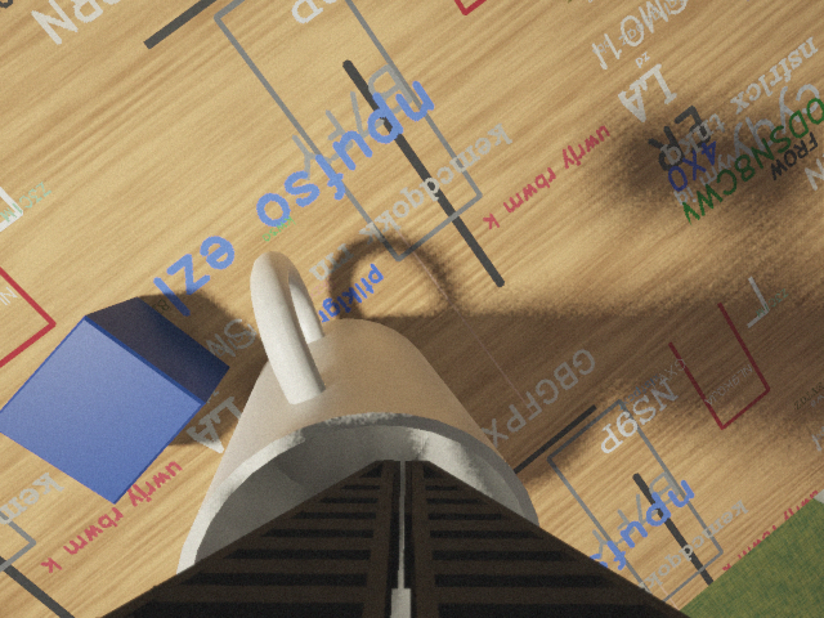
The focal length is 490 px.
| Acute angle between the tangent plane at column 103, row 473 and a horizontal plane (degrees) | 0 |
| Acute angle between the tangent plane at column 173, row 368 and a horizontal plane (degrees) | 90 |
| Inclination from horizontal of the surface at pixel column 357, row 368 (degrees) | 90 |
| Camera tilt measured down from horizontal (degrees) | 76 |
